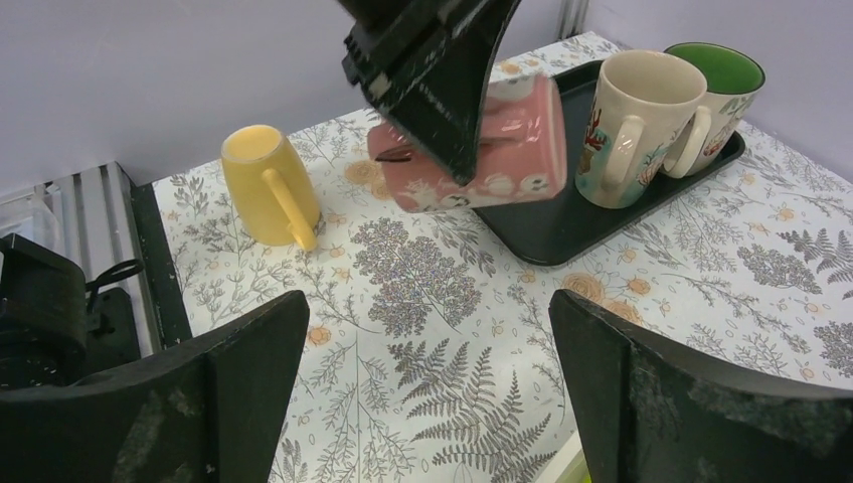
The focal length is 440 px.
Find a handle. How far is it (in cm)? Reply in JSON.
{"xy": [300, 228], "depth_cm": 40.8}
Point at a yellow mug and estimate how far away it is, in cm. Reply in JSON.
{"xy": [268, 180], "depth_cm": 38.8}
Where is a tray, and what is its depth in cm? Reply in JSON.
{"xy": [546, 230], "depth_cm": 45.6}
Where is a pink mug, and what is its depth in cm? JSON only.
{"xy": [522, 168], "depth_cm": 27.7}
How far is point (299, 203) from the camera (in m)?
0.426
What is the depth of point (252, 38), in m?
0.524
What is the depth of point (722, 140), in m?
0.470
